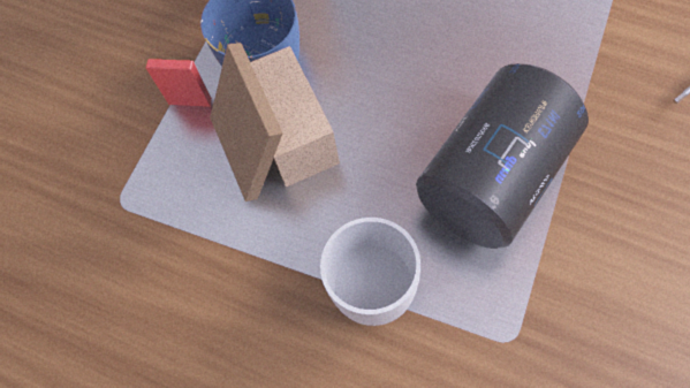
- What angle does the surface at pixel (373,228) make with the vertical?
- 2 degrees
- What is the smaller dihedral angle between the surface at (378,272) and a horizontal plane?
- 0 degrees
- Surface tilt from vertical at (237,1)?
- 4 degrees
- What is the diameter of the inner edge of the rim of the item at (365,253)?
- 5.8 centimeters
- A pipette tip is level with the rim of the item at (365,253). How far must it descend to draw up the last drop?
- 4.4 centimeters
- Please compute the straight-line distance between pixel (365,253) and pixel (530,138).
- 13.9 centimeters
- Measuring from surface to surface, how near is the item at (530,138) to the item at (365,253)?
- 3.0 centimeters
